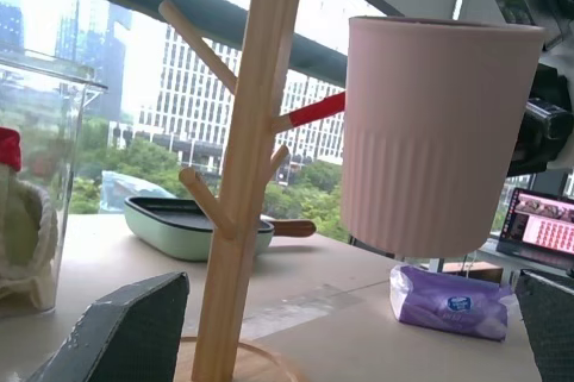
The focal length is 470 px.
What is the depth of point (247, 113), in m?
0.236
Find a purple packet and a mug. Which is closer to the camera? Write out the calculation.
Purple packet: at (453, 302), depth ≈ 53.8 cm
Mug: at (429, 126), depth ≈ 21.0 cm
Compare the depths: 21.0 < 53.8
Closer: mug
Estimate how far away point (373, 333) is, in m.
0.490
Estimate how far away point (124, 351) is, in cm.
6.9
